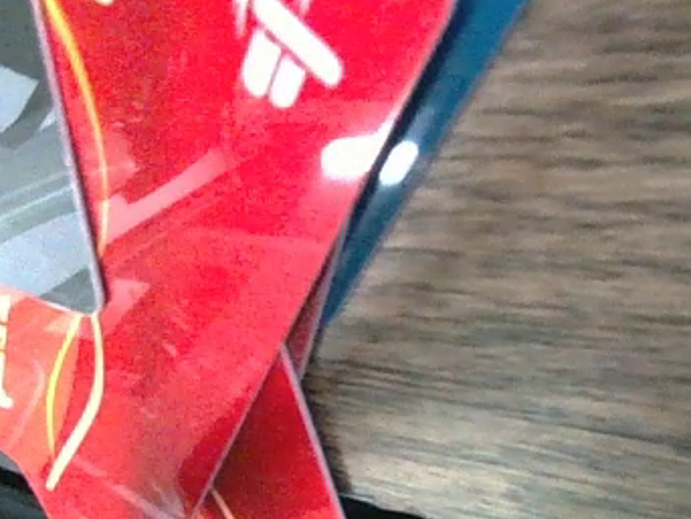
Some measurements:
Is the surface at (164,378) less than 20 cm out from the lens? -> Yes
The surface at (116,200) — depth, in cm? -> That's 7.1 cm.
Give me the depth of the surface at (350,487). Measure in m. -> Roughly 0.077 m from the viewpoint.
